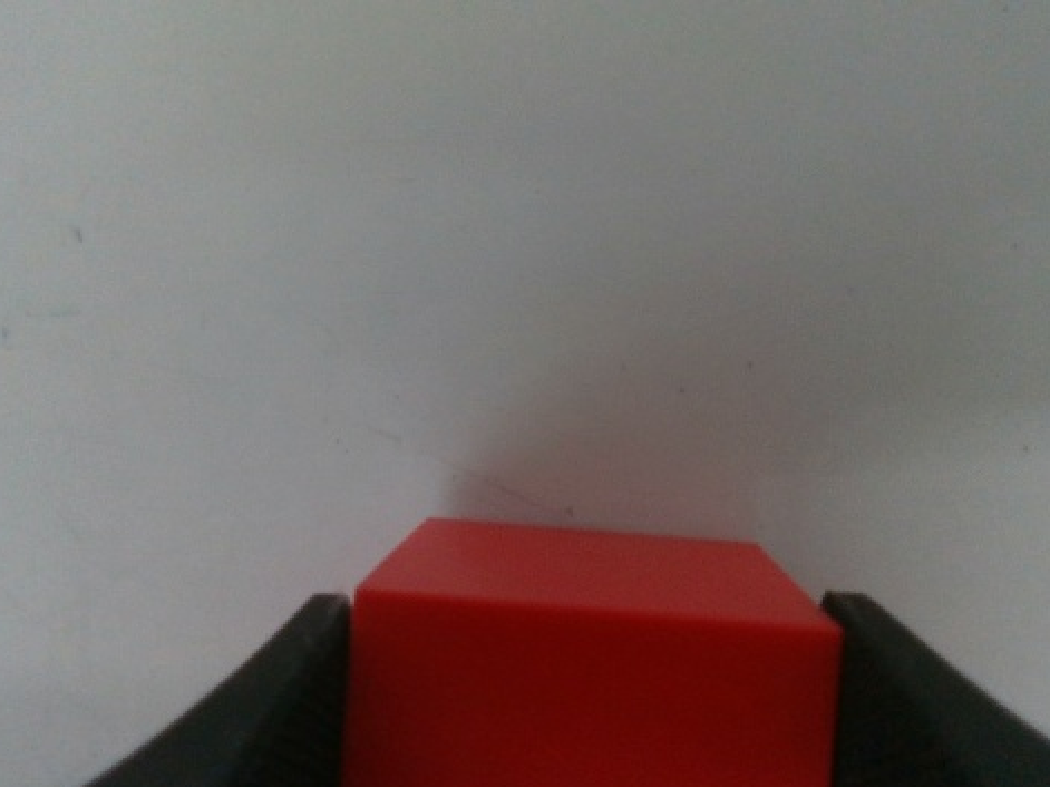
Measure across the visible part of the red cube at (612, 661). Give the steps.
Real span ~ 5.2 cm
Endpoints: (351, 661), (839, 661)
Apparent span = 839 - 351 = 488 px
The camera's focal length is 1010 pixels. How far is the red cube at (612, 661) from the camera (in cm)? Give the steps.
Depth = focal length * real span / apparent span = 1010 * 5.2 / 488 = 10.8 cm
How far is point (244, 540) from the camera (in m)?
0.159
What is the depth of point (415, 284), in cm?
15.5
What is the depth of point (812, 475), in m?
0.154
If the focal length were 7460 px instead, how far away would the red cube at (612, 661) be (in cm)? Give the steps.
Depth = focal length * real span / apparent span = 7460 * 5.2 / 488 = 79.5 cm
